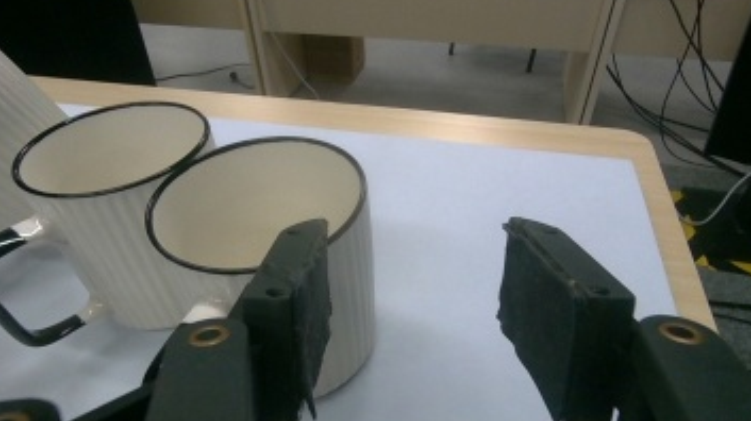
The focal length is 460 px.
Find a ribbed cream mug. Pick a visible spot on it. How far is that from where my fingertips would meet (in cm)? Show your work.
Where the fingertips would meet: pixel (413, 251), depth: about 11.2 cm
Ribbed cream mug: pixel (92, 166), depth: about 24.7 cm
Forward = object depth - fingertip depth = 24.7 - 11.2 = 13.5 cm
Right of the fingertips: about -16.1 cm
Down from the fingertips: about -3.7 cm
Straight-line distance = sqrt(forward^2 + right^2 + down^2) = sqrt(13.5^2 + (-16.1)^2 + (-3.7)^2) = 21.3 cm
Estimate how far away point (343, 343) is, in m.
0.20
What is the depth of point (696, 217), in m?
1.32
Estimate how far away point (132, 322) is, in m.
0.24
